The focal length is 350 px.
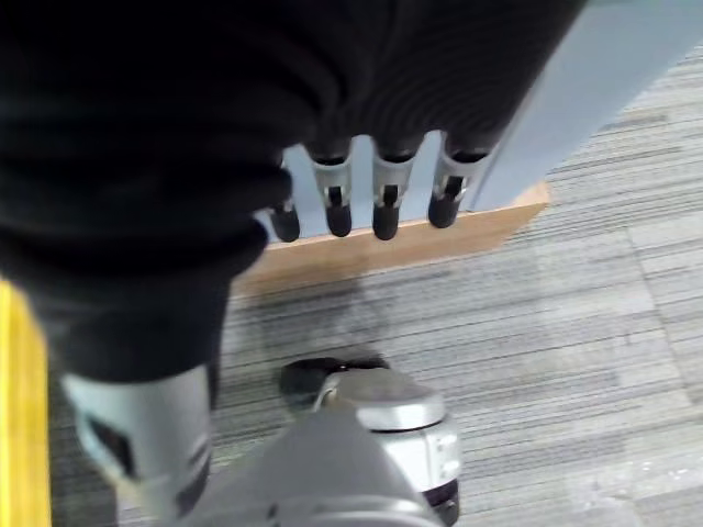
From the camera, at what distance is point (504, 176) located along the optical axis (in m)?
0.324

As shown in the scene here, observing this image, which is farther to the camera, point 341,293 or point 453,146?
point 341,293

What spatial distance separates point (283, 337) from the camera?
55.8 cm

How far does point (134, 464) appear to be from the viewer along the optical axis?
10.9cm

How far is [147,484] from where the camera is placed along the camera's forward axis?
11.7cm

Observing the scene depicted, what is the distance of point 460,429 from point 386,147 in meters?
0.546

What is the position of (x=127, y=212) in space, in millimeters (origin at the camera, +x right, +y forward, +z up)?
(-31, 52, 10)

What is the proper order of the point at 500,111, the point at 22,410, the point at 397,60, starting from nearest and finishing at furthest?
the point at 397,60 < the point at 500,111 < the point at 22,410

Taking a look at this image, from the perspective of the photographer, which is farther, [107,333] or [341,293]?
[341,293]

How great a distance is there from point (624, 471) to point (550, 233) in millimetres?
386

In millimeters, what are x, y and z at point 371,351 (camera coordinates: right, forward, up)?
(59, 561, -114)

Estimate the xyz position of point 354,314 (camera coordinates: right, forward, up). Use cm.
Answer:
(3.2, 57.1, -5.4)

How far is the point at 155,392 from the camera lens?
95 millimetres

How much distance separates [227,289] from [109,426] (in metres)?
0.054

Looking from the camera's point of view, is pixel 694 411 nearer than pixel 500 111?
No

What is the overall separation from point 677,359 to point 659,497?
21.5cm

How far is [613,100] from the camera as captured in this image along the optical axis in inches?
9.24

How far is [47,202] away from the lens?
0.158 ft

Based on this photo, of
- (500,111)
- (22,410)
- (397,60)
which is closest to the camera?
(397,60)

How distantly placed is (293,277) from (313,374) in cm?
15.3

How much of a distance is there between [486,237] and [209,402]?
19.20 inches

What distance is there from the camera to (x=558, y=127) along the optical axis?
25.9 cm

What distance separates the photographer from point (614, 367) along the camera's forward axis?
1.821 ft
